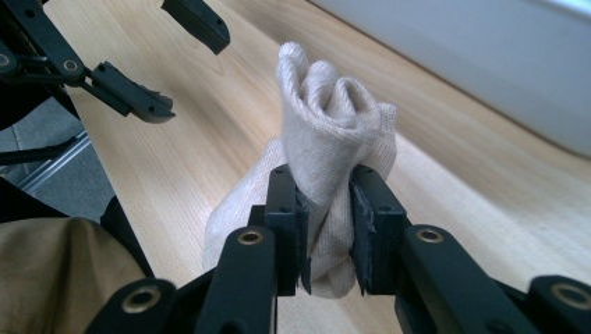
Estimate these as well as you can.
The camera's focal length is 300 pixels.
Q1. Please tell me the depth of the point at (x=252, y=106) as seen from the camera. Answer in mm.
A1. approx. 227 millimetres

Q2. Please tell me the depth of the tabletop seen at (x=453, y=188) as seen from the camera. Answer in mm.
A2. approx. 164 millimetres

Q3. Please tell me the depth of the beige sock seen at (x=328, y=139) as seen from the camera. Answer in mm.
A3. approx. 74 millimetres

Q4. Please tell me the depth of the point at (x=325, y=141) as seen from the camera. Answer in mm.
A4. approx. 74 millimetres

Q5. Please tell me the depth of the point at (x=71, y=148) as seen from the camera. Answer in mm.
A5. approx. 1244 millimetres

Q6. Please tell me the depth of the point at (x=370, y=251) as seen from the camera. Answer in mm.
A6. approx. 72 millimetres

